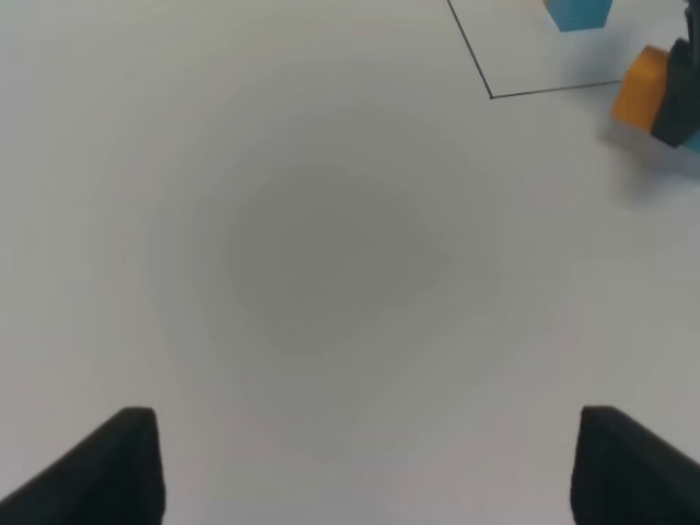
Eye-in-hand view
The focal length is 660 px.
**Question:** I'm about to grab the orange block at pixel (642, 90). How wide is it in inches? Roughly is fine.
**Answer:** 1 inch

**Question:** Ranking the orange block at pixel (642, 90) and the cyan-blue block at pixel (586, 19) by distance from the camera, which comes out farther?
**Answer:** The cyan-blue block

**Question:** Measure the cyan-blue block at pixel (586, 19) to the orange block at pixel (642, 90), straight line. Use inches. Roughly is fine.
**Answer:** 6 inches

